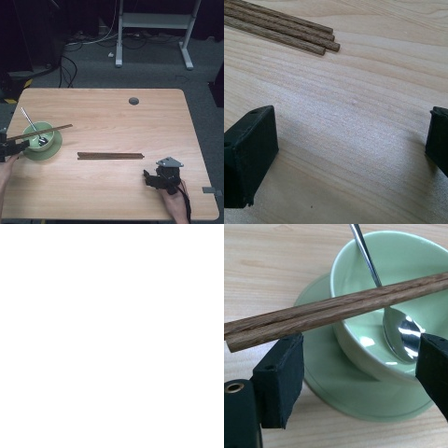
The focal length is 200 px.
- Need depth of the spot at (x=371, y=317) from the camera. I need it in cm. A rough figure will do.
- approximately 18 cm
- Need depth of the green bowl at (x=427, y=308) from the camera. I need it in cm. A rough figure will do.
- approximately 19 cm
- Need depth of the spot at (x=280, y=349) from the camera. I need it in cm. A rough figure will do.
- approximately 8 cm
